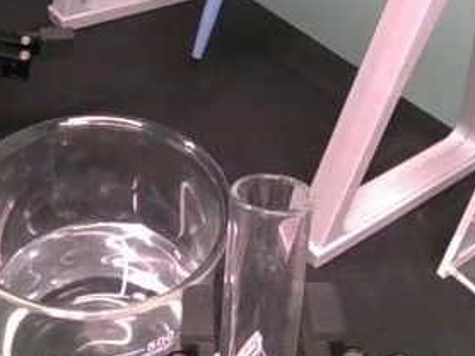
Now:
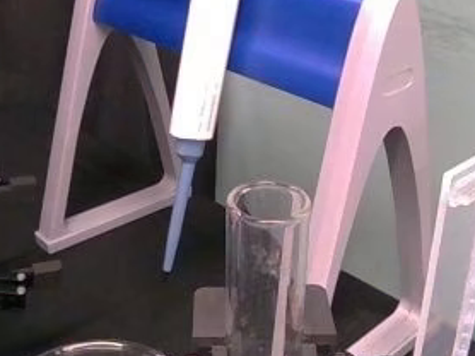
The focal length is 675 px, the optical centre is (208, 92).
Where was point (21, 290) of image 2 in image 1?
[24, 55]
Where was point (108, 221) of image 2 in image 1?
[132, 4]
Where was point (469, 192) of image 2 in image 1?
out of view
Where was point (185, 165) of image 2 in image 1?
out of view
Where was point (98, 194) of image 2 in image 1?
out of view
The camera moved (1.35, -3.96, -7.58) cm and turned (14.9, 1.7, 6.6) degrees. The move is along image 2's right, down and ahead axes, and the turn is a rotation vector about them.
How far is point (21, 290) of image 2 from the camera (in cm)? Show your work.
In image 1: (24, 55)
Lens distortion: small
Without the rotation = (24, 55) rotated by (-14.9, -1.7, -6.6) degrees = (5, 256)
Parallax in y = 256 - 290 = -34 px
Pixels from centre = 256 - 92 = 164 px
Depth = (focal length * move down - pixels from centre * move ahead) / parallax = (675 * (-3.96) - 164 * (-7.58)) / (-34) = (-2673 - (-1243.12)) / (-34) = -1429.88 / (-34) = 42.1 cm
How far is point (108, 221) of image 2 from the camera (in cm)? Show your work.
In image 1: (132, 4)
Lens distortion: small
Without the rotation = (132, 4) rotated by (-14.9, -1.7, -6.6) degrees = (112, 191)
Parallax in y = 191 - 221 = -30 px
Pixels from centre = 191 - 92 = 99 px
Depth = (focal length * move down - pixels from centre * move ahead) / parallax = (675 * (-3.96) - 99 * (-7.58)) / (-30) = (-2673 - (-750.42)) / (-30) = -1922.58 / (-30) = 64.1 cm
